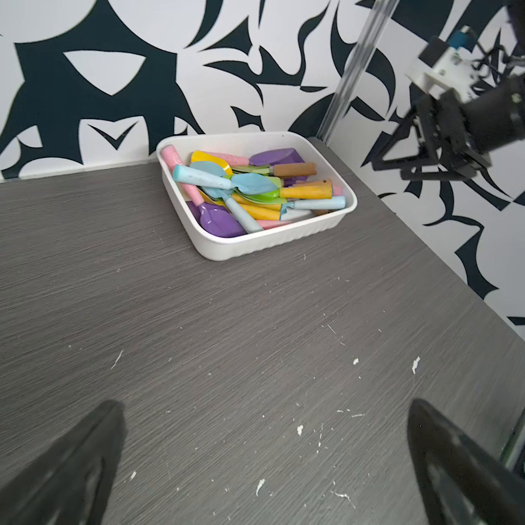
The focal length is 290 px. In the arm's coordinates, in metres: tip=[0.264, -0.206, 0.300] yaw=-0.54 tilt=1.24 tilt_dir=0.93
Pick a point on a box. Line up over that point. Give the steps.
Box: at (262, 241)
Spot straight below the gripper: (180, 505)
Error right in the picture ≈ 0.076 m
Error up in the picture ≈ 0.319 m
Picture right, in the arm's axes = (cos(yaw), sin(yaw)) = (cos(-0.54), sin(-0.54)) = (0.858, -0.514)
Picture up, in the arm's axes = (-sin(yaw), cos(yaw)) = (0.514, 0.858)
Move = error right · picture right + error up · picture up = 0.076 · (0.858, -0.514) + 0.319 · (0.514, 0.858) = (0.229, 0.235) m
Target = tip + move = (0.264, -0.206) + (0.229, 0.235) = (0.493, 0.029) m
Length of the move = √(0.229² + 0.235²) = 0.328 m
Lined up already (within 0.02 m)? 0.328 ≥ 0.02, so no
